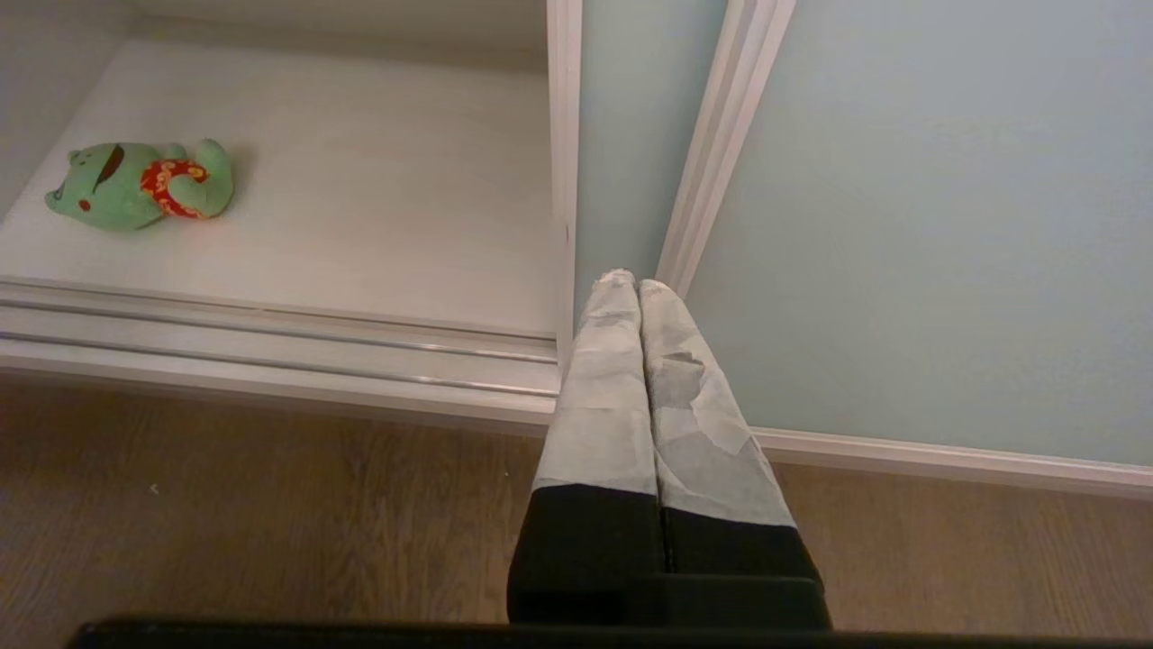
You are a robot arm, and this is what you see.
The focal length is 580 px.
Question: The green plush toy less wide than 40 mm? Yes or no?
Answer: No

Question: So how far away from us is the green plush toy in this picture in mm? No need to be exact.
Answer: 698

